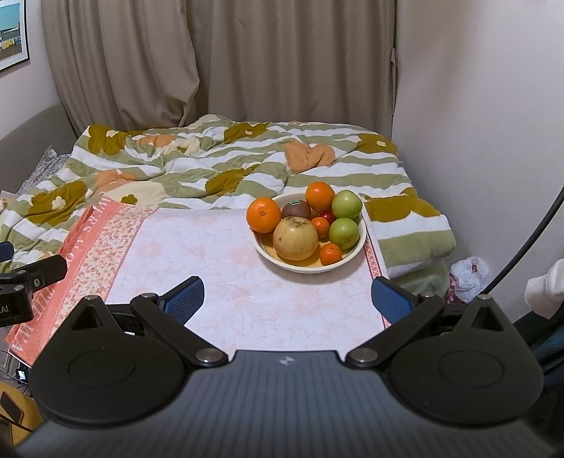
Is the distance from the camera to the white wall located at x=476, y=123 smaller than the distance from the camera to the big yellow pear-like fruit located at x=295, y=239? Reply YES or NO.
NO
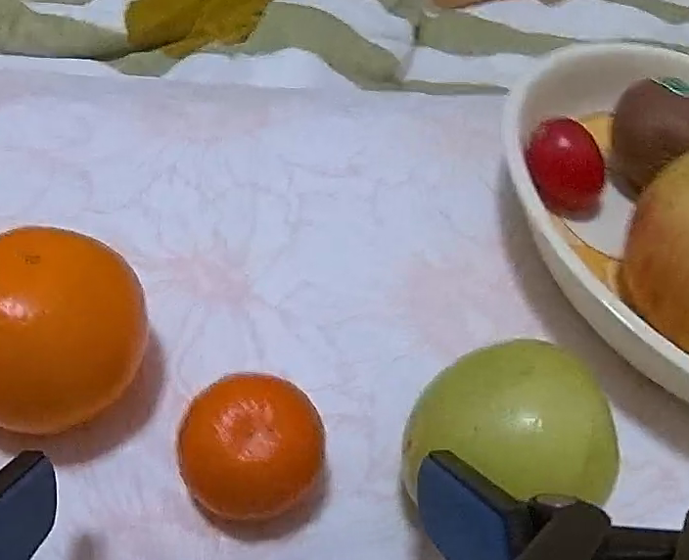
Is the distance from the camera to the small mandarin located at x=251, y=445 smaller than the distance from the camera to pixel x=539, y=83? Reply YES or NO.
YES
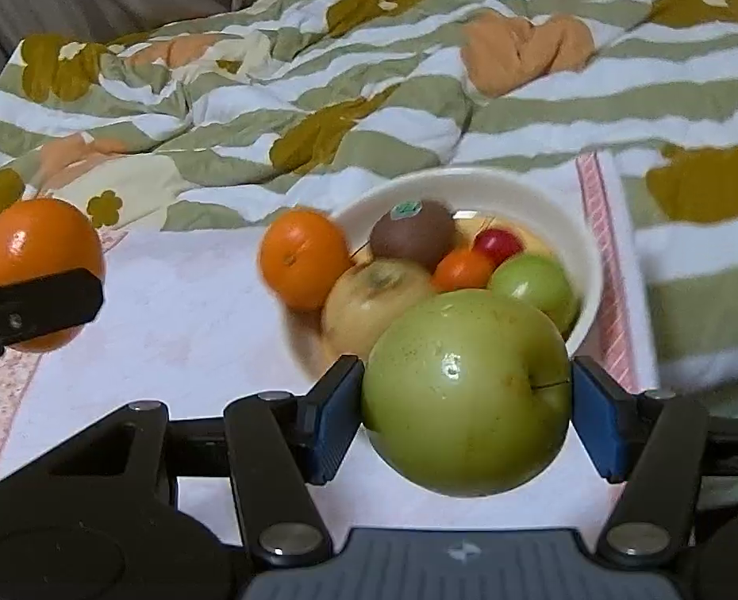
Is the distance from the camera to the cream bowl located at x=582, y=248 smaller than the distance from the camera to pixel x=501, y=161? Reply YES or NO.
YES
